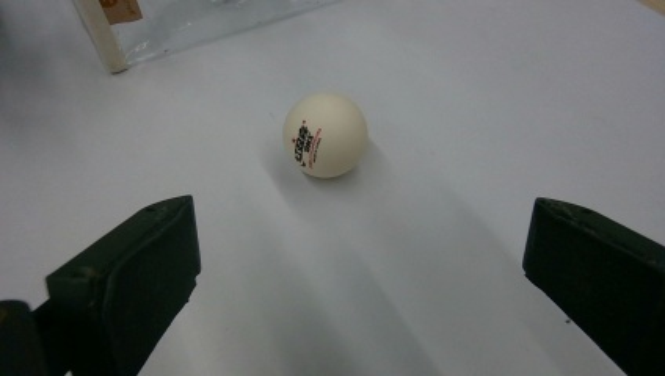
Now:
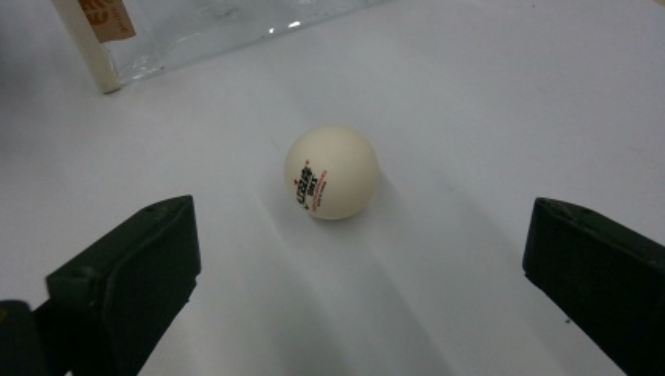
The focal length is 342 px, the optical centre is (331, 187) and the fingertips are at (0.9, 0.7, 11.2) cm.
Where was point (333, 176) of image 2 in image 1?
[327, 133]
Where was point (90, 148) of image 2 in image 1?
[100, 122]
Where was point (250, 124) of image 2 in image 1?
[249, 99]
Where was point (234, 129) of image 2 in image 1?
[235, 104]
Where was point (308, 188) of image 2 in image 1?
[305, 145]
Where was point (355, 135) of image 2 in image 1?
[346, 100]
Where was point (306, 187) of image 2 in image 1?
[303, 144]
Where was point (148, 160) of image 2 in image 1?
[155, 134]
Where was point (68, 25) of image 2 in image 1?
[80, 9]
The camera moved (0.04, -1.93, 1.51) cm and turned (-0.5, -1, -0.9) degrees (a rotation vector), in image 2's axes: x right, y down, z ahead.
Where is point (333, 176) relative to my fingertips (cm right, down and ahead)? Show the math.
In image 1: (327, 133)
Lens distortion: small
Without the rotation = (327, 133) rotated by (0.5, 1, 0.9) degrees = (334, 130)
Disparity in y = 130 - 176 = -46 px
Pixels from centre = 130 - 187 = -57 px
Depth = (focal length * move down - pixels from centre * move ahead) / disparity = (342 * (-1.93) - (-57) * 1.51) / (-46) = (-660.06 - (-86.07)) / (-46) = -573.99 / (-46) = 12.5 cm
Right of the camera = (x - centre x) * depth / focal length = (333 - 331) * 12.5 / 342 = 0.1 cm
Down from the camera = (y - centre y) * depth / focal length = (176 - 187) * 12.5 / 342 = -0.4 cm
From the fingertips = (right, down, depth) - fingertips = (0.1, -0.4, 12.5) - (0.9, 0.7, 11.2) = (-0.8, -1.1, 1.3) cm
If I closed now, would that point be between the fingertips? no
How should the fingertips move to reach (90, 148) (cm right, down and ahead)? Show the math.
In image 1: (100, 122)
Lens distortion: small
Without the rotation = (100, 122) rotated by (0.5, 1, 0.9) degrees = (109, 116)
Disparity in y = 116 - 148 = -32 px
Pixels from centre = 116 - 187 = -71 px
Depth = (focal length * move down - pixels from centre * move ahead) / disparity = (342 * (-1.93) - (-71) * 1.51) / (-32) = (-660.06 - (-107.21)) / (-32) = -552.85 / (-32) = 17.3 cm
Right of the camera ≈ -12.4 cm
Down from the camera ≈ -2.0 cm
From the fingertips = (right, down, depth) - fingertips = (-12.4, -2.0, 17.3) - (0.9, 0.7, 11.2) = (-13.3, -2.7, 6.1) cm
If I closed now, would that point be between the fingertips? no
